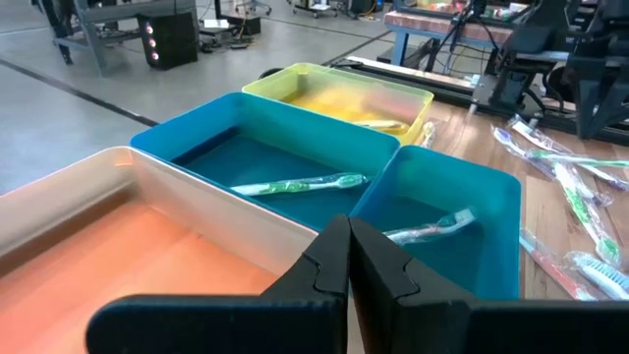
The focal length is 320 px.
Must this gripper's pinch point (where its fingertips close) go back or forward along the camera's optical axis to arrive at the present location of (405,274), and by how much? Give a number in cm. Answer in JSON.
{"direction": "back", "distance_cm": 4.4}

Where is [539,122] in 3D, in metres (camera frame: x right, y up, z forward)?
(0.414, 0.106, 0.588)

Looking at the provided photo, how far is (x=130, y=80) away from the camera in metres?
2.927

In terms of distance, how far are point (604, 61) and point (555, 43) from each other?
253 millimetres

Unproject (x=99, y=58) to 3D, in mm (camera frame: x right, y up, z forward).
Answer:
(-2028, 1132, 2950)

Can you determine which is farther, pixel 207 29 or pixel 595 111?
pixel 207 29

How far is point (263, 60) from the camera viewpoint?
140.97 inches

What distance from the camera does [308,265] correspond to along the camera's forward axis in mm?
70

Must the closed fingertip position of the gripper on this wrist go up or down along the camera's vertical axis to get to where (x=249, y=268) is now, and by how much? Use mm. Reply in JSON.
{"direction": "down", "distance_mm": 65}

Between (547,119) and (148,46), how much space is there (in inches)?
135.92

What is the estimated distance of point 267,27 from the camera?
485.8 cm

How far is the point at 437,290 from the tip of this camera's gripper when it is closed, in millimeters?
52

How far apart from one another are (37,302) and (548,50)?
2.386ft

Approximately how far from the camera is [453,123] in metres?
0.586

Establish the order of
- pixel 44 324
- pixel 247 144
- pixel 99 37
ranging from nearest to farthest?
pixel 44 324, pixel 247 144, pixel 99 37

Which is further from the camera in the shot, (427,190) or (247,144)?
(247,144)

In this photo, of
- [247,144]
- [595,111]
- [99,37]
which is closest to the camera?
[595,111]

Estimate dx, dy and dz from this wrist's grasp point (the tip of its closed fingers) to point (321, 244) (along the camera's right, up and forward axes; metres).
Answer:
(-0.009, 0.003, -0.028)

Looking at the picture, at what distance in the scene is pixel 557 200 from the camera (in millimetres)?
412

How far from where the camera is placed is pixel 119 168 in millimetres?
340

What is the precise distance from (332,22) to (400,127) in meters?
5.199

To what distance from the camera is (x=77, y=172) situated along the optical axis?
0.307 m

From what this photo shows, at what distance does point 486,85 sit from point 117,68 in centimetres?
354.1

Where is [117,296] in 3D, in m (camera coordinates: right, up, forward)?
(-0.169, -0.099, 0.267)

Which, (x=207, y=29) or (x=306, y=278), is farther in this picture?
(x=207, y=29)

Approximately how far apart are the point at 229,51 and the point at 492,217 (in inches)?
157.99

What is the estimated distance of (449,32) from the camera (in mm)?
1429
